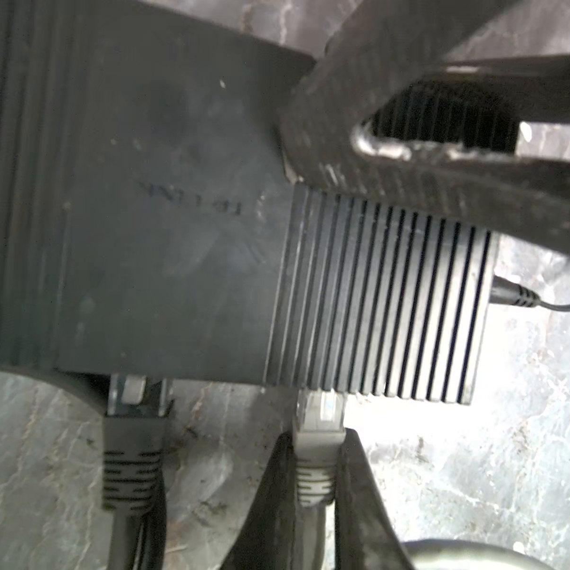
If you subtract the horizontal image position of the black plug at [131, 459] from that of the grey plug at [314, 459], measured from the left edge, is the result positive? Yes
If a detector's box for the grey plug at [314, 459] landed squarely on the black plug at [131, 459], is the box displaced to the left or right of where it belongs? Left
